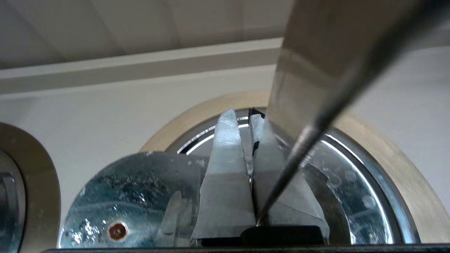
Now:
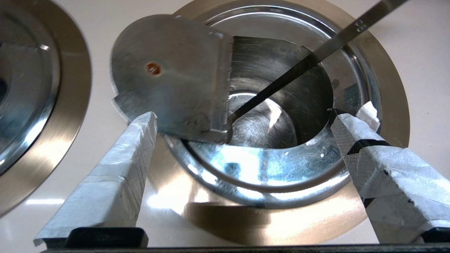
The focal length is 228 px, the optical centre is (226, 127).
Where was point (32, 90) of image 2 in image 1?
out of view
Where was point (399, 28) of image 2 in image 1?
[412, 118]
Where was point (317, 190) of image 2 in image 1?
out of view
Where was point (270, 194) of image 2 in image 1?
out of view
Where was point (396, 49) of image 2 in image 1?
[415, 148]
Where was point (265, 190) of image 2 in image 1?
out of view
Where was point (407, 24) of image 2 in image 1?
[422, 111]
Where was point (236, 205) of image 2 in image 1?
out of view
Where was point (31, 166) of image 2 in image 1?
out of view
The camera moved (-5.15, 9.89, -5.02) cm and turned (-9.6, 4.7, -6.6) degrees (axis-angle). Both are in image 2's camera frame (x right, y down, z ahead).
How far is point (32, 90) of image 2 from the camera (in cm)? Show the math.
In image 1: out of view, so can't triangulate
Depth by eye ≈ 22.3 cm
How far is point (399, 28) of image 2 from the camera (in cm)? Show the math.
In image 1: (412, 118)
Lens distortion: small
Corrected for the turn = (412, 118) rotated by (9.6, -4.7, 6.6) degrees = (387, 101)
Disparity in y = 101 − 28 = 73 px
Pixels from centre = 101 − 127 = -26 px
Depth = (focal length × move down − pixels from centre × move ahead) / disparity = (228 × 9.89 − (-26) × (-5.02)) / 73 = (2254.92 − 130.52) / 73 = 2124.4 / 73 = 29.1 cm
